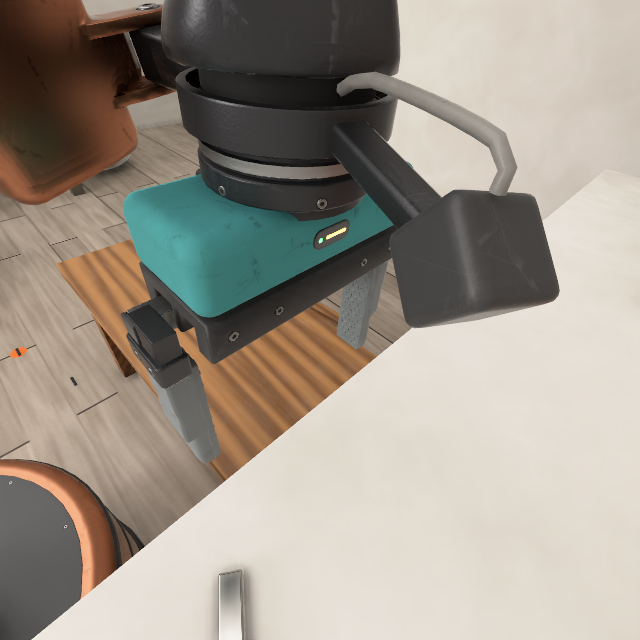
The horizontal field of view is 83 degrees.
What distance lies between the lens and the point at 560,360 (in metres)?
0.40

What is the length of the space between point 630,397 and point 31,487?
92.1 cm

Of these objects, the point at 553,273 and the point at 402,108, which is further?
the point at 402,108

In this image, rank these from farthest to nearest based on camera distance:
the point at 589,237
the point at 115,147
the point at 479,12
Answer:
the point at 479,12, the point at 589,237, the point at 115,147

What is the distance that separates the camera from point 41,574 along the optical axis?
561 mm

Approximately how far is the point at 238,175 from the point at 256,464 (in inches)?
9.81

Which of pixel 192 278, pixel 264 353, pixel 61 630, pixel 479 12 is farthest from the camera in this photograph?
pixel 479 12

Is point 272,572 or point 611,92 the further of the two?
point 611,92

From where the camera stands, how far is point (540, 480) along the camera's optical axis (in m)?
0.30

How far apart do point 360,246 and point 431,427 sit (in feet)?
0.77

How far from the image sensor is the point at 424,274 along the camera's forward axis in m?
0.07

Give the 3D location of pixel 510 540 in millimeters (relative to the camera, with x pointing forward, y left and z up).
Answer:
(265, -141, -163)

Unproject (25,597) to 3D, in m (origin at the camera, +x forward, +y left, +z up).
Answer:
(0.540, 0.444, -0.418)

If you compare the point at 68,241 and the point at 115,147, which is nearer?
the point at 115,147

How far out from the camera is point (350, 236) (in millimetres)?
144

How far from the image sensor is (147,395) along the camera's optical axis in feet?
4.33

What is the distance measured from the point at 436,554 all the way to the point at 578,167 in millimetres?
2361

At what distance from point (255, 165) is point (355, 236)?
5.5 cm

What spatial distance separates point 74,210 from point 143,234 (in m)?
2.72

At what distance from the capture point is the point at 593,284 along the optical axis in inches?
20.43

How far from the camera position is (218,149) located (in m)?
0.11

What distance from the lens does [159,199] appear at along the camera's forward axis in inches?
4.48

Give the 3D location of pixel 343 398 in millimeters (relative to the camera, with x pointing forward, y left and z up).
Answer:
(348, -23, -76)
